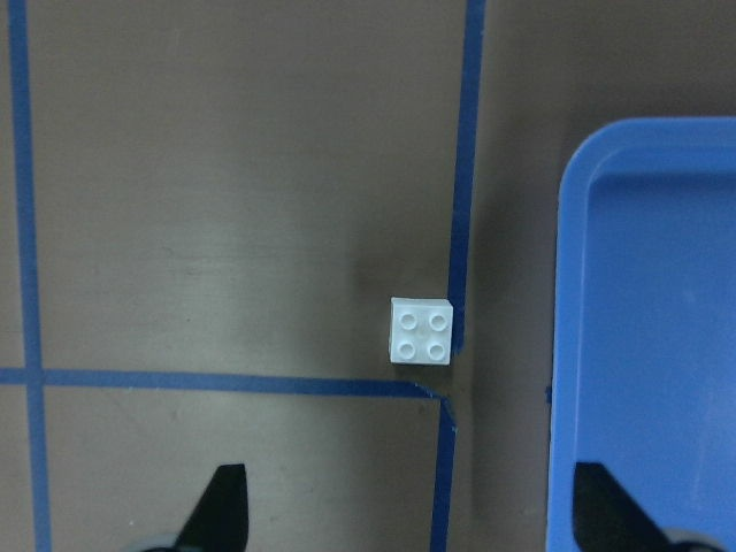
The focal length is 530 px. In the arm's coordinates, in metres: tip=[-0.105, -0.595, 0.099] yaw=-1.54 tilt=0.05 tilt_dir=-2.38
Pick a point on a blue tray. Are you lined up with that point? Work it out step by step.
Blue tray: at (645, 385)
Where the gripper would land: (388, 359)
Gap right in the picture ≈ 0.134 m
Gap up in the picture ≈ -0.015 m
Picture right, in the arm's axes = (cos(yaw), sin(yaw)) = (cos(-1.54), sin(-1.54)) = (0.031, -1.000)
Picture up, in the arm's axes = (-sin(yaw), cos(yaw)) = (1.000, 0.031)
Move = gap right × picture right + gap up × picture up = 0.134 × (0.031, -1.000) + (-0.015) × (1.000, 0.031) = (-0.011, -0.134) m
Goal = tip + move = (-0.105, -0.595) + (-0.011, -0.134) = (-0.116, -0.729) m
Distance to move = √((-0.011)² + (-0.134)²) = 0.134 m
Lined up (within 0.02 m)? 0.134 ≥ 0.02, so no
